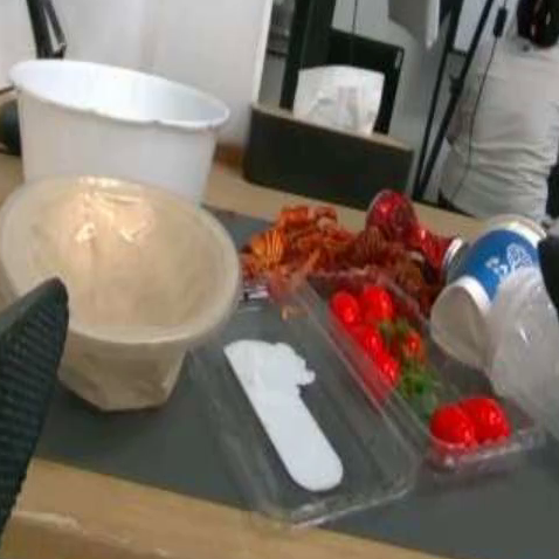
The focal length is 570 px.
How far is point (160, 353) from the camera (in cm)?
26.8
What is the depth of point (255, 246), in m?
0.507
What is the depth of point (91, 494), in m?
0.277
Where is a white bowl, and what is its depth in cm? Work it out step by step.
Position in the image: (97, 119)
Endpoints: (18, 116), (214, 141)
Size in the image = sqrt((214 - 18)**2 + (141 - 116)**2) = 198 px
Real size ~ 18.1 cm
Depth = focal length * real size / size in the image = 570 * 18.1 / 198 = 52.1 cm
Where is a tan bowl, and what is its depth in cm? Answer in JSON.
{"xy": [147, 266], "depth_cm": 41.4}
